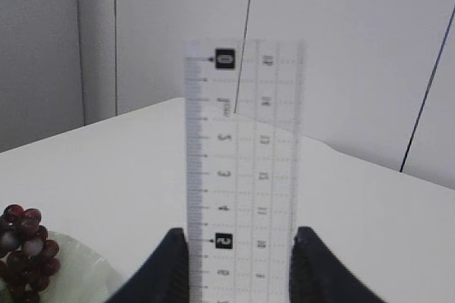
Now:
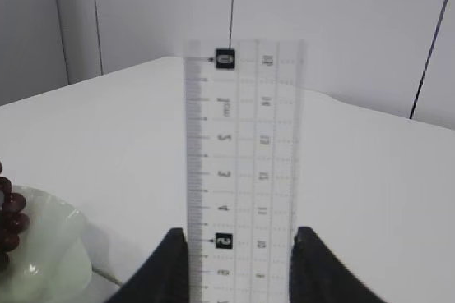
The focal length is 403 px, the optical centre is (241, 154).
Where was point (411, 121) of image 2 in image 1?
[402, 174]
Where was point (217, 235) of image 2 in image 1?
moved
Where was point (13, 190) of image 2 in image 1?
[48, 237]
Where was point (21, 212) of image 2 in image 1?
[54, 257]
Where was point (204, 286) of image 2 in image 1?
moved
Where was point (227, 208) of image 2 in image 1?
moved
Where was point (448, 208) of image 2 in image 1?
[430, 263]
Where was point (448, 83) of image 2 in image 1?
[435, 141]
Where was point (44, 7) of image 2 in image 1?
[66, 50]
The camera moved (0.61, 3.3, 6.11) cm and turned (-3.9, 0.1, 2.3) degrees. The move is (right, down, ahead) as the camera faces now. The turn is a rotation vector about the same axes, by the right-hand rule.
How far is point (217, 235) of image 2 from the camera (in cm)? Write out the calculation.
Same point in image 1: it moved, so can't triangulate
Depth by eye: about 11.2 cm
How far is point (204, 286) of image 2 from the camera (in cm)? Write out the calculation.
Same point in image 1: it moved, so can't triangulate
Depth by eye: about 11.7 cm
